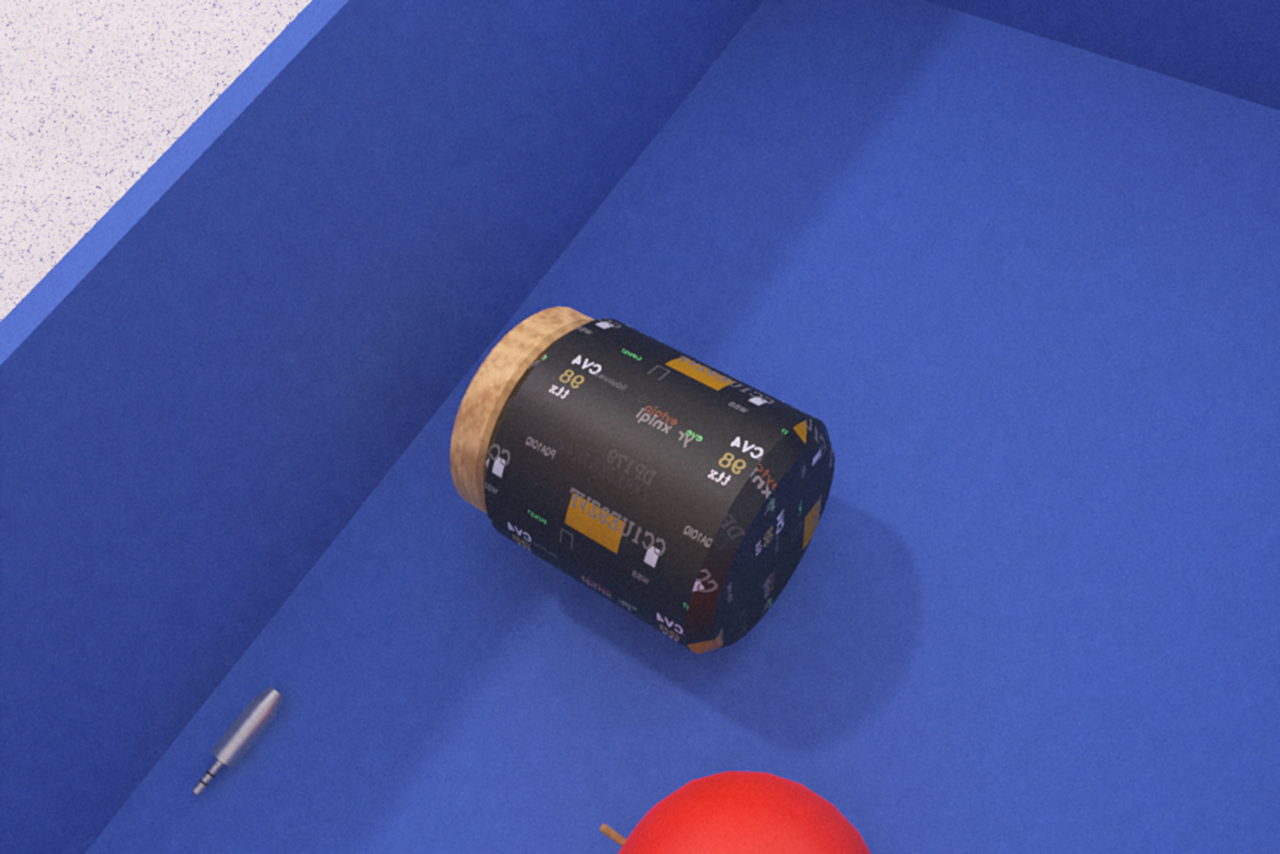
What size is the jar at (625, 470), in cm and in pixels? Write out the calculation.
Physical size ≈ 12.3 cm
Opposite edges: (467, 391), (801, 558)
Size in pixels = sqrt((801 - 467)^2 + (558 - 391)^2) = 373 px
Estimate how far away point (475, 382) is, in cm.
37.4
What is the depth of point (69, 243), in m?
0.555
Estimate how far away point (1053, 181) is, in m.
0.463
